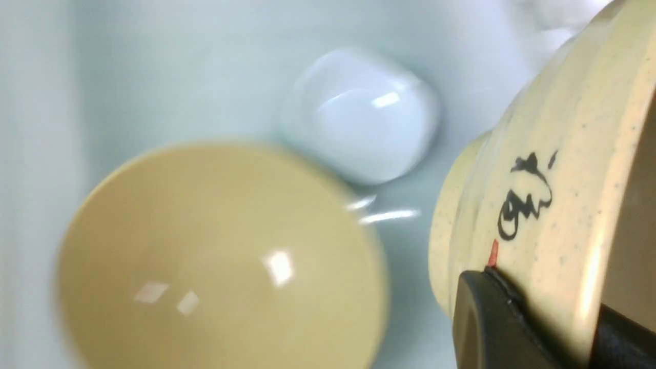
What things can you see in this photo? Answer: There is a blurry tan bowl, a small white dish, a cream-coloured ribbed piece of tableware with dark markings, and part of a black gripper.
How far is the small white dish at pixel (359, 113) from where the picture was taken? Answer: About 45.7 centimetres.
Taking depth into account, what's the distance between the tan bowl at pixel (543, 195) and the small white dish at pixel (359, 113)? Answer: About 36.6 centimetres.
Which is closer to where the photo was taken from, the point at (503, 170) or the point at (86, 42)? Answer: The point at (503, 170).
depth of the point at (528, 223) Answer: About 10.2 centimetres.
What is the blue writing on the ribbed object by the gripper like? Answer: The writing is black, not blue; it looks like loose brush strokes.
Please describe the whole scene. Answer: A cream-coloured, ribbed piece of tableware with dark brush-like markings is close to the camera on the right, next to the black gripper. Behind it, out of focus, a tan bowl and a small white dish sit on a pale surface.
